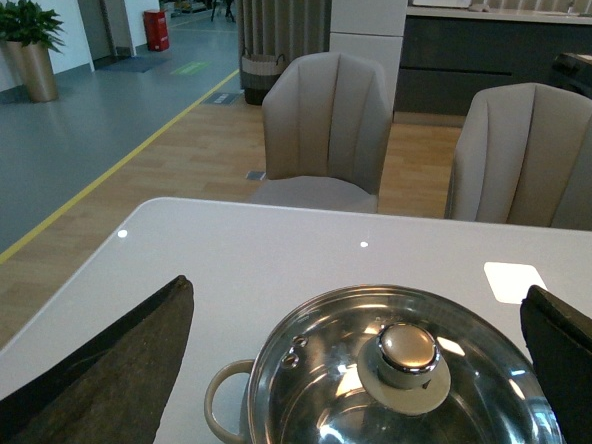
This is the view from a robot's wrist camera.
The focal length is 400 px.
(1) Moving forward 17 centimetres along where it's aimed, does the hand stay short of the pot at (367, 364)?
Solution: No.
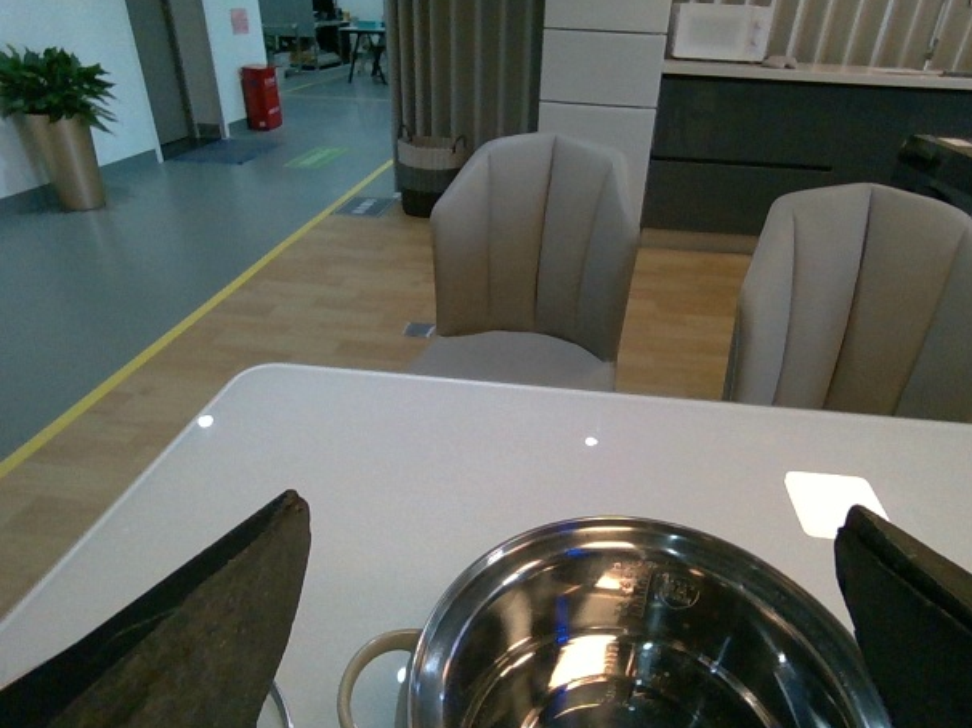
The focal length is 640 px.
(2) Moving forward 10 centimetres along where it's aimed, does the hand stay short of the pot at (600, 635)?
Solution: Yes.
